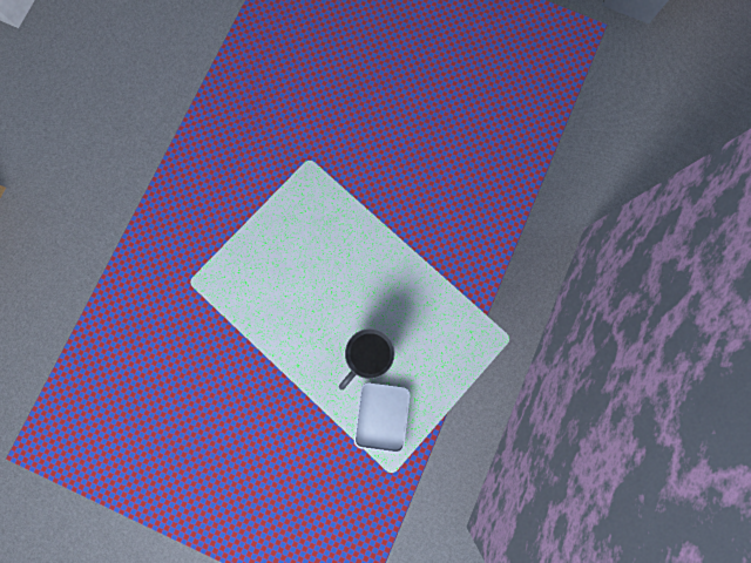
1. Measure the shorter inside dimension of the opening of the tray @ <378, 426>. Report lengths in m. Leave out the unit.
0.073
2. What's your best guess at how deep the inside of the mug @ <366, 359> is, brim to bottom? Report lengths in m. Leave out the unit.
0.087
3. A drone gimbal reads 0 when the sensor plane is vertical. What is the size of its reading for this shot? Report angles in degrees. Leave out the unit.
82
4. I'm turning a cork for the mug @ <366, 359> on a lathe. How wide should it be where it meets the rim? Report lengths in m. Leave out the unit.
0.069
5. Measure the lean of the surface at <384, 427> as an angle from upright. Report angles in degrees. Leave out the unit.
90
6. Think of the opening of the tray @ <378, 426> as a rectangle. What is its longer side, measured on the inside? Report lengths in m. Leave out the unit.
0.095
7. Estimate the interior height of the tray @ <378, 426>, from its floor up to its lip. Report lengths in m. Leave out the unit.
0.015
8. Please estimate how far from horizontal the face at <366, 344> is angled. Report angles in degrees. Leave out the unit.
0
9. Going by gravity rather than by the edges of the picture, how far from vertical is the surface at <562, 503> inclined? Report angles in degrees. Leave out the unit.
0
